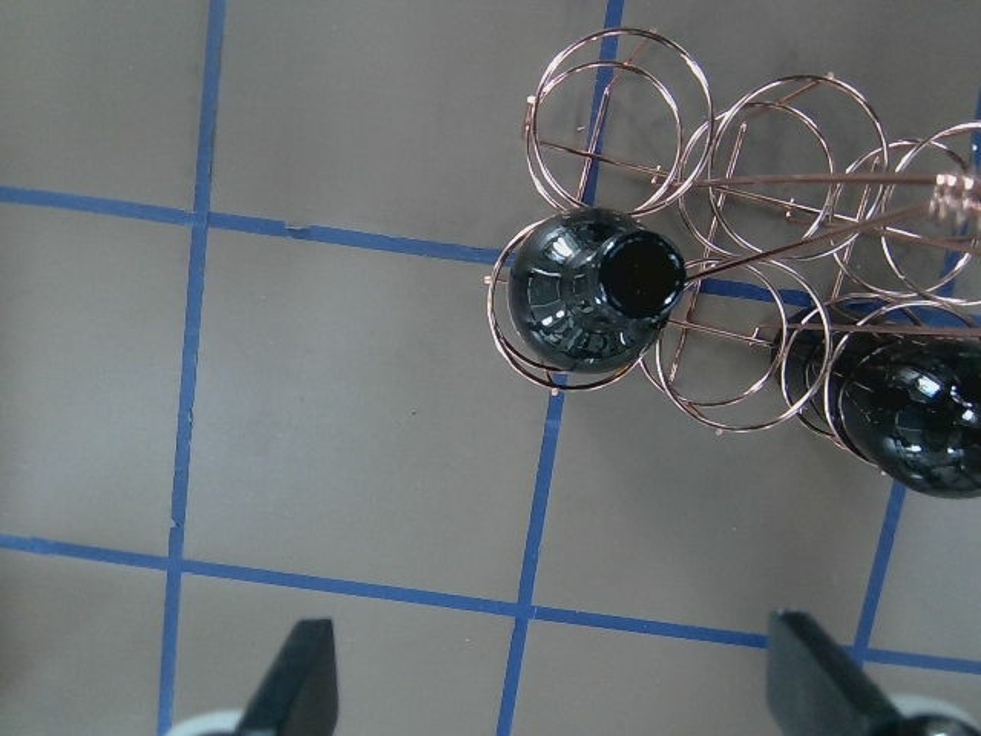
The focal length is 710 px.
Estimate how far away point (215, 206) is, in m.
0.454
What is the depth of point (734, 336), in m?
0.457
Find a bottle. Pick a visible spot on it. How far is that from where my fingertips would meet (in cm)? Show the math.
Where the fingertips would meet: pixel (547, 630), depth ≈ 16.0 cm
Bottle: pixel (598, 282), depth ≈ 20.7 cm
Forward = object depth - fingertip depth = 20.7 - 16.0 = 4.7 cm
Right of the fingertips ≈ 1.8 cm
Down from the fingertips ≈ -8.4 cm
Straight-line distance = √(forward² + right² + down²) = √(4.7² + 1.8² + (-8.4)²) = 9.8 cm
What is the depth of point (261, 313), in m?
0.464
